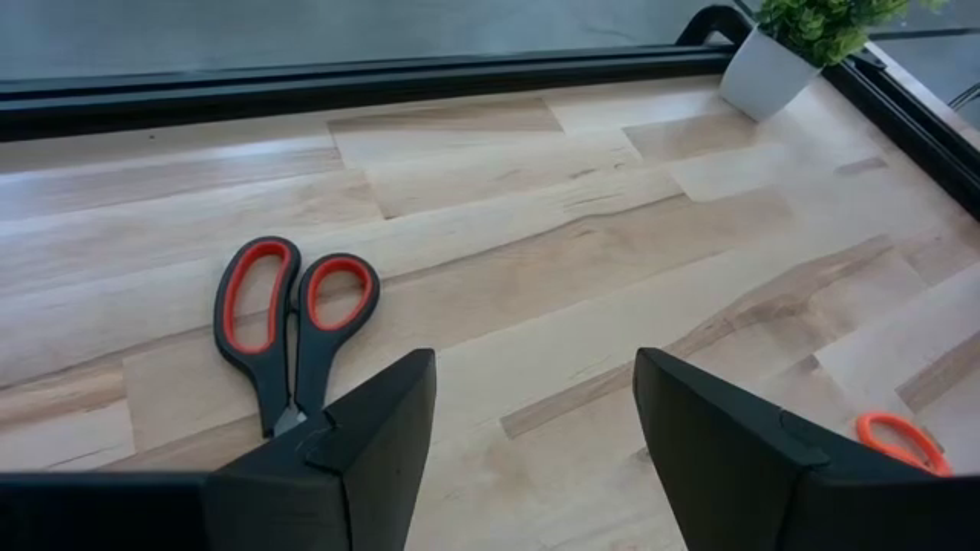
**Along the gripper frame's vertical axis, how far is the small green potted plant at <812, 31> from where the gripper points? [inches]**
The up/down offset of the small green potted plant at <812, 31> from the tool axis, in the gripper frame, is 4.3 in up.

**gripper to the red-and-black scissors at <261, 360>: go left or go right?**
It's left for the red-and-black scissors at <261, 360>.

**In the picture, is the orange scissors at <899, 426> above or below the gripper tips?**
In the picture, the orange scissors at <899, 426> is below the gripper tips.

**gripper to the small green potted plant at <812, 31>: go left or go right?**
It's right for the small green potted plant at <812, 31>.

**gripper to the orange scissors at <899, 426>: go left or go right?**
It's right for the orange scissors at <899, 426>.

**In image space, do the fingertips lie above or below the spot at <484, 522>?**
The fingertips appear above the spot at <484, 522> in the picture.

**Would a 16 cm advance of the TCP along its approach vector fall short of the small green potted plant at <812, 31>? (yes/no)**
yes

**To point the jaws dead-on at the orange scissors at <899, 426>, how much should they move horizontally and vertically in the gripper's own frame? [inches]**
To line the gripper up with the orange scissors at <899, 426> in its own frame, it should move 9.8 in right and 5.5 in down.

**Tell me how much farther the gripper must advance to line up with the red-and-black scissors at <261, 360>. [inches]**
3.9 in from the fingertips.

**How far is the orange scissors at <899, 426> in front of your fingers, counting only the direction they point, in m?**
Approximately 0.167 m.

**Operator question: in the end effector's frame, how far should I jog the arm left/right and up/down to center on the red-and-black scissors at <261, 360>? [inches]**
The alignment correction needed for the red-and-black scissors at <261, 360> in the tool frame is 4.5 in left and 2.1 in down.

